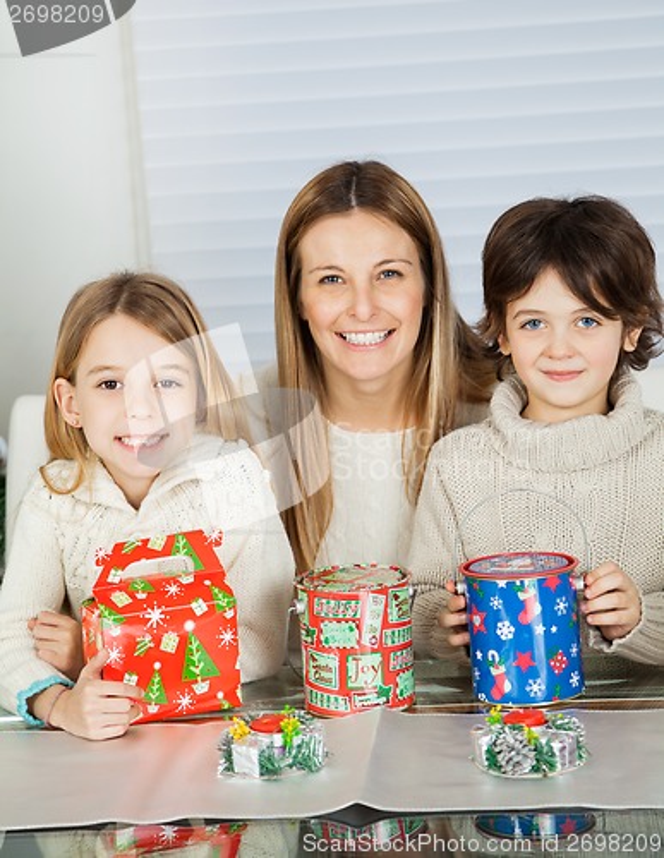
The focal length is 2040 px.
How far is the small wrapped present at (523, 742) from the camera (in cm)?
148.7
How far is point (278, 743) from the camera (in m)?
1.51
